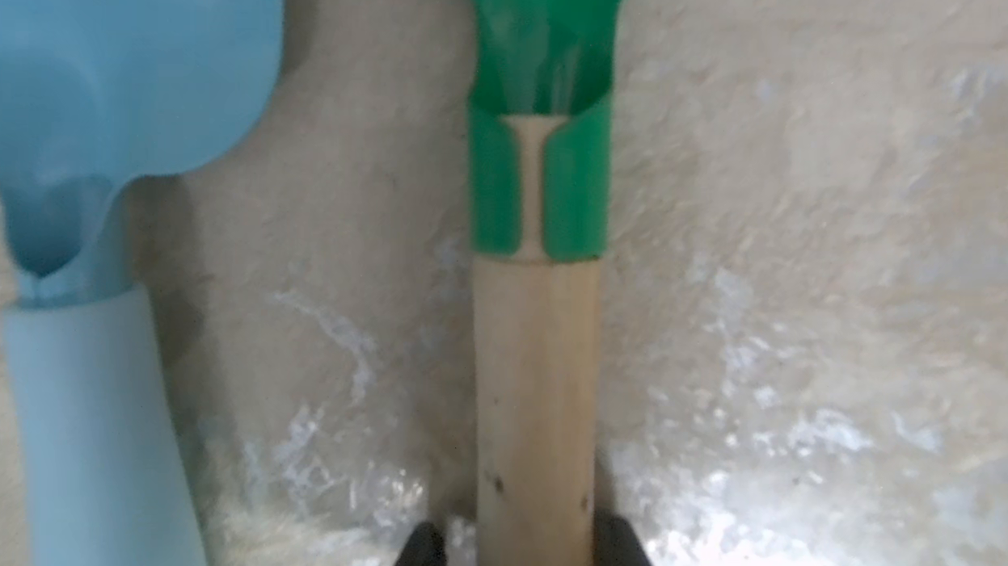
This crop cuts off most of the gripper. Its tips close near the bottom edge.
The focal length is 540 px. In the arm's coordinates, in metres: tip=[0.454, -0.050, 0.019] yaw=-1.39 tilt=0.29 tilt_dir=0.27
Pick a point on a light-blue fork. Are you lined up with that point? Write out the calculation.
Light-blue fork: pixel (54, 50)
Going straight down, the gripper lands at: (525, 550)
Gap right in the picture: about -0.068 m
Gap up in the picture: about 0.079 m
Picture right, in the arm's axes = (cos(yaw), sin(yaw)) = (cos(-1.39), sin(-1.39)) = (0.180, -0.984)
Picture up, in the arm's axes = (-sin(yaw), cos(yaw)) = (0.984, 0.180)
Move = gap right * picture right + gap up * picture up = -0.068 * (0.180, -0.984) + 0.079 * (0.984, 0.180) = (0.065, 0.081) m
New position = tip + move = (0.454, -0.050) + (0.065, 0.081) = (0.519, 0.031) m
Length of the move = sqrt(0.065^2 + 0.081^2) = 0.104 m
Lined up (within 0.02 m)? 0.104 >= 0.02, so no
